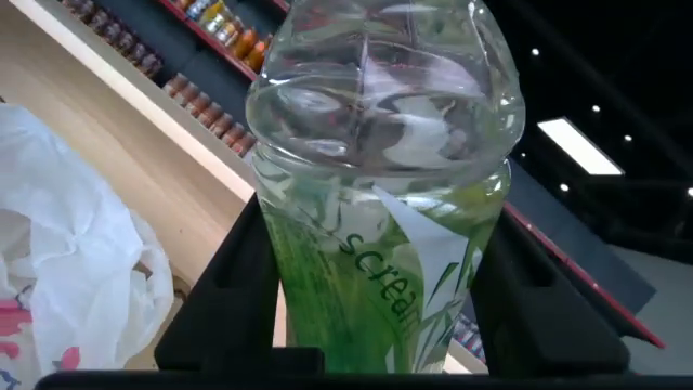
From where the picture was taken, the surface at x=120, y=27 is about 1.46 m away.
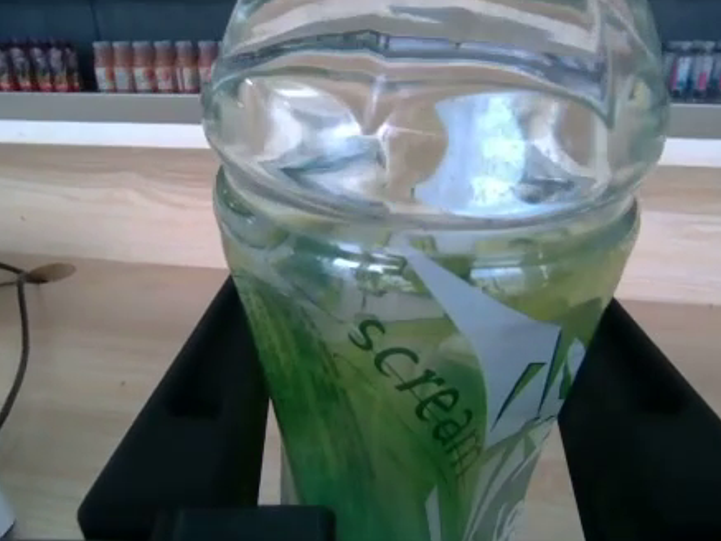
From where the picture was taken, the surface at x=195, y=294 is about 0.51 m away.
